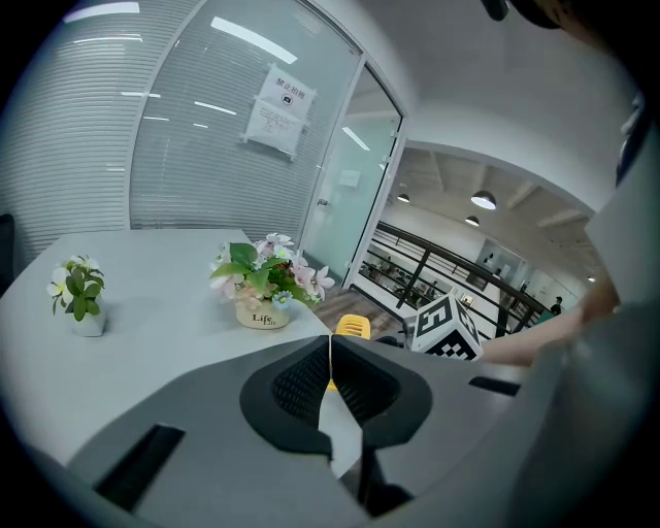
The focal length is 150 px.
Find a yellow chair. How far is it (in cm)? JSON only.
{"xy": [353, 327], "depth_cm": 20.2}
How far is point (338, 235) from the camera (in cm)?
206.5
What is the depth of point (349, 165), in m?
1.821
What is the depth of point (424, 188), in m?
4.109
